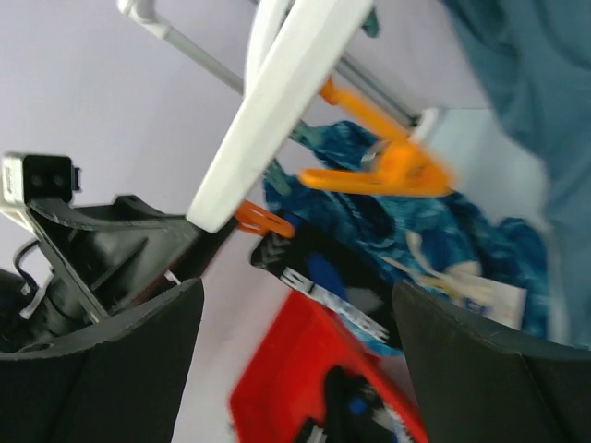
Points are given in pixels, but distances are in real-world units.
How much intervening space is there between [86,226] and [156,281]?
2.21 inches

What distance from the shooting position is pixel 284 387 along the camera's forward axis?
73.8cm

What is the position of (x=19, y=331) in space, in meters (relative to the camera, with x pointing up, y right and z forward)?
(-0.087, -0.223, 0.276)

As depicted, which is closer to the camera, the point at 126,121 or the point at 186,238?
the point at 186,238

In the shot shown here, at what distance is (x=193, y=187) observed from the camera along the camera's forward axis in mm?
664

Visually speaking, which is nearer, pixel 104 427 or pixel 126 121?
pixel 104 427

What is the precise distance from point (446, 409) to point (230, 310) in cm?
71.6

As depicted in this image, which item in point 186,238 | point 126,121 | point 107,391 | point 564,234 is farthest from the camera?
point 126,121

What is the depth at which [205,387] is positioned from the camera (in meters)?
0.809

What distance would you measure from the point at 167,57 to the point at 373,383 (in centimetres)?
60.9

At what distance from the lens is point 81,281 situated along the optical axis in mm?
229

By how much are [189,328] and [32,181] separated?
0.223 m

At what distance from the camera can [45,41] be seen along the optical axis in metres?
0.515

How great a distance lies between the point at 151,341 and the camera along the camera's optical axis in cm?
9.8

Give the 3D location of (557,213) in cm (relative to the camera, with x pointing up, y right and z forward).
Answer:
(0.9, 30.7, 43.7)

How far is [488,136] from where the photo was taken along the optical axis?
0.580 m

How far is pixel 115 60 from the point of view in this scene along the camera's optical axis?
1.823ft

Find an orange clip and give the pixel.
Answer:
(269, 222)
